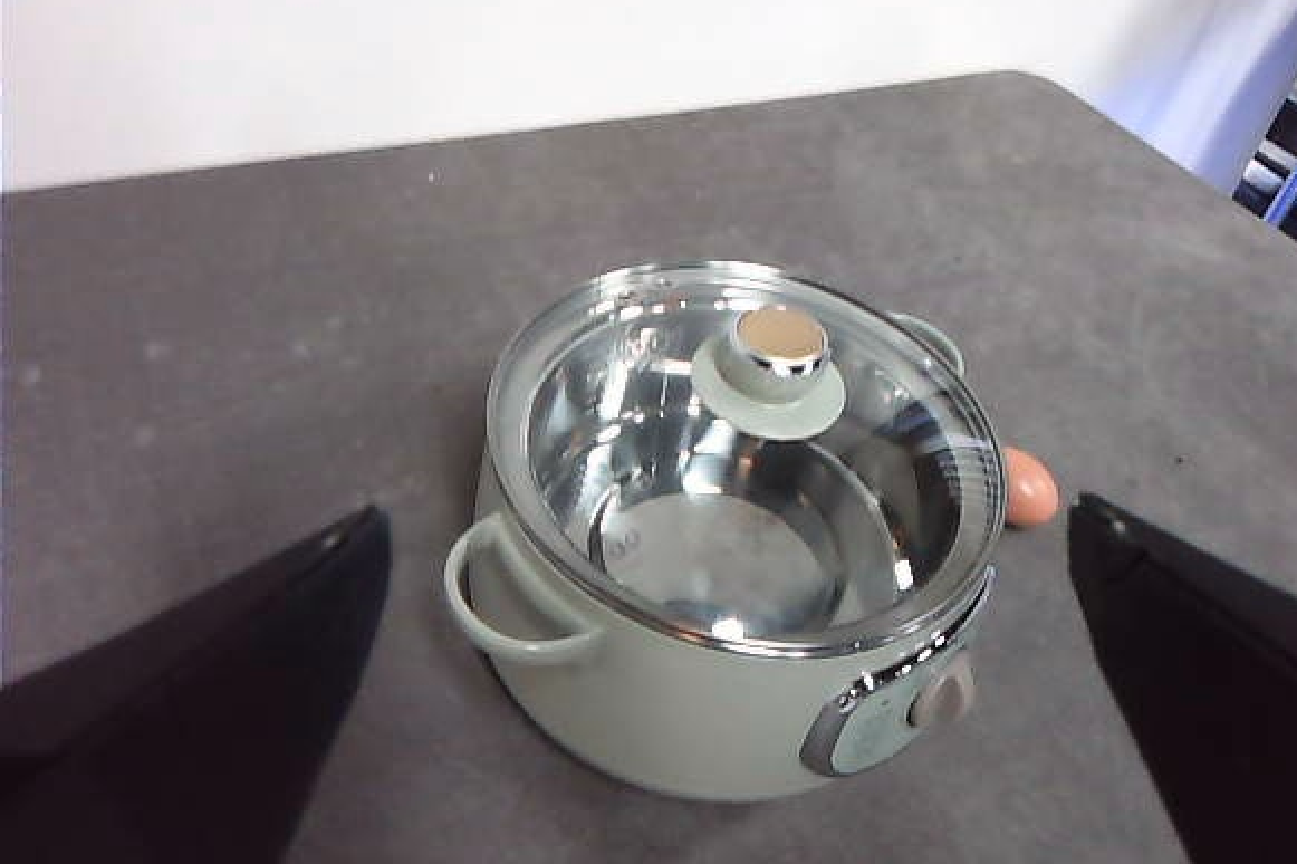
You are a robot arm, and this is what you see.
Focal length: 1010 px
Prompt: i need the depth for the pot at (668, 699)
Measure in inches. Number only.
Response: 15.5

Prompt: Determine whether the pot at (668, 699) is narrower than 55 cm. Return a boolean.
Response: True

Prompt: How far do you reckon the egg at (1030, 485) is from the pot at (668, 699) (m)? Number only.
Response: 0.309

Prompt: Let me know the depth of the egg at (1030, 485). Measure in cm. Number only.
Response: 62.0

